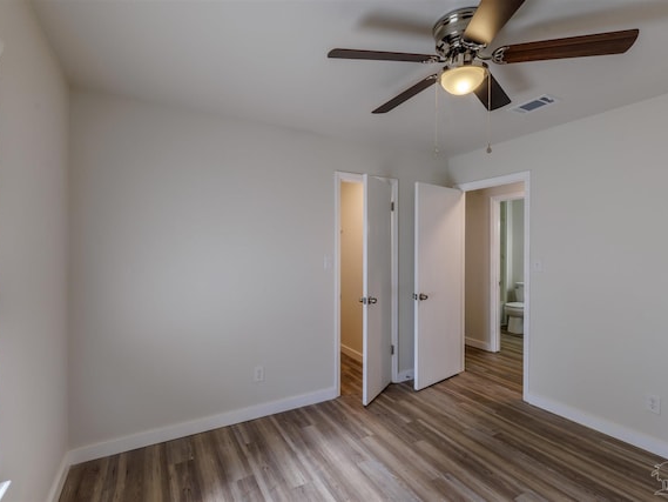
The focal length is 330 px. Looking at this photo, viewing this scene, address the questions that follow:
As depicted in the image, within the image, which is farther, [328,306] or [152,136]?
[328,306]

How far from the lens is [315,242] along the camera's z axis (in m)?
3.00

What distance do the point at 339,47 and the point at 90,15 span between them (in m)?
1.15

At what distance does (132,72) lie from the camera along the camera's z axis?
1981 mm

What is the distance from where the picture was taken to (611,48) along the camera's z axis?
51.0 inches

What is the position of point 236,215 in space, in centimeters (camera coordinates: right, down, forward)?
(-78, -28, 266)

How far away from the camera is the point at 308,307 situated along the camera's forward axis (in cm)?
298

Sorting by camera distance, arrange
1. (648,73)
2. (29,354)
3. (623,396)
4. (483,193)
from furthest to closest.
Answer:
(483,193) > (623,396) > (648,73) > (29,354)

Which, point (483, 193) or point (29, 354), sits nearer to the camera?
point (29, 354)

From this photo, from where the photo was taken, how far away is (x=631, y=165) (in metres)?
2.36

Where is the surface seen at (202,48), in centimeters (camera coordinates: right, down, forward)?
(-69, -106, 174)

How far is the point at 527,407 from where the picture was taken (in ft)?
9.46

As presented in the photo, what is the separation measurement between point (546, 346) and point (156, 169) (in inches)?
138

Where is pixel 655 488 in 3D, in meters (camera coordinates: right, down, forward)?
(1.91, 1.41, 1.90)

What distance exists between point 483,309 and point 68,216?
177 inches

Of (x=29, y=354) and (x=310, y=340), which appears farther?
(x=310, y=340)

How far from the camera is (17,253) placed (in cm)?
137

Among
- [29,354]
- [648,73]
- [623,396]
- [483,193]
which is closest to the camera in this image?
[29,354]

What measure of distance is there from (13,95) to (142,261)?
48.5 inches

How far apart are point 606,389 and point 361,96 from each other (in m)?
2.87

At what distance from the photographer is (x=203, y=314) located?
254 cm

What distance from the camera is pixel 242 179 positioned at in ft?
8.82

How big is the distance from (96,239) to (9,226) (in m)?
0.98
